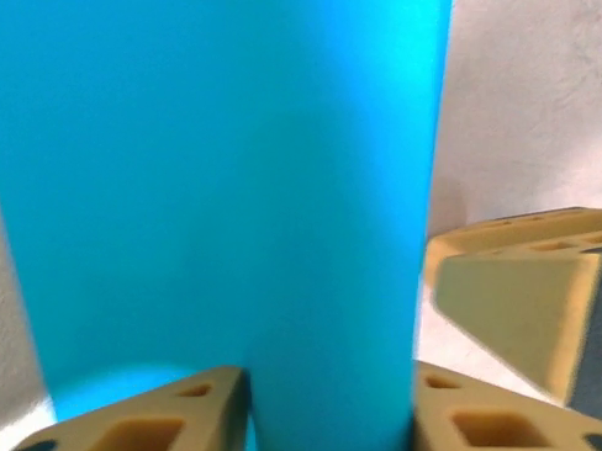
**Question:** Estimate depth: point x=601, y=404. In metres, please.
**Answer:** 0.107 m

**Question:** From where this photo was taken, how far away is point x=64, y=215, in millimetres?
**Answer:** 82 mm

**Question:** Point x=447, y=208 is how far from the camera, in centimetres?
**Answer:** 16.9 cm

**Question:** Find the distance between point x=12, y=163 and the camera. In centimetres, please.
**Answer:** 7.8 cm

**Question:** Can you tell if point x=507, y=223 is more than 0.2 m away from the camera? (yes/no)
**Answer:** no

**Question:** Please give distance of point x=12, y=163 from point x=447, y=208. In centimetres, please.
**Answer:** 13.4 cm

